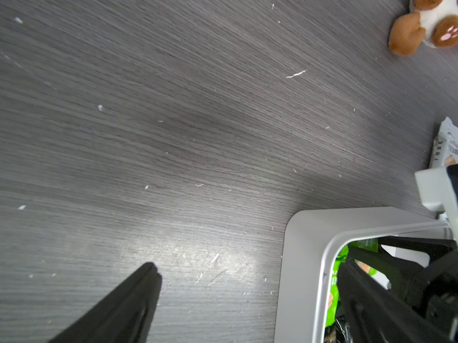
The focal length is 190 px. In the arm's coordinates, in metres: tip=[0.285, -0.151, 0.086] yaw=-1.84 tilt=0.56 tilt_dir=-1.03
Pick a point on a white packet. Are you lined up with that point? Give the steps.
White packet: pixel (444, 156)
Where the gripper would land: (207, 224)
Offset right in the image ≈ 0.330 m
Offset up in the image ≈ 0.051 m
Image right, in the arm's axes = (cos(yaw), sin(yaw)) = (cos(-1.84), sin(-1.84)) = (-0.266, -0.964)
Image up, in the arm's axes = (-sin(yaw), cos(yaw)) = (0.964, -0.266)
Move = offset right · image right + offset up · image up = 0.330 · (-0.266, -0.964) + 0.051 · (0.964, -0.266) = (-0.039, -0.332) m
Goal = tip + move = (0.285, -0.151) + (-0.039, -0.332) = (0.246, -0.483) m
Distance to move = √((-0.039)² + (-0.332)²) = 0.334 m
Lined up (within 0.02 m)? 0.334 ≥ 0.02, so no
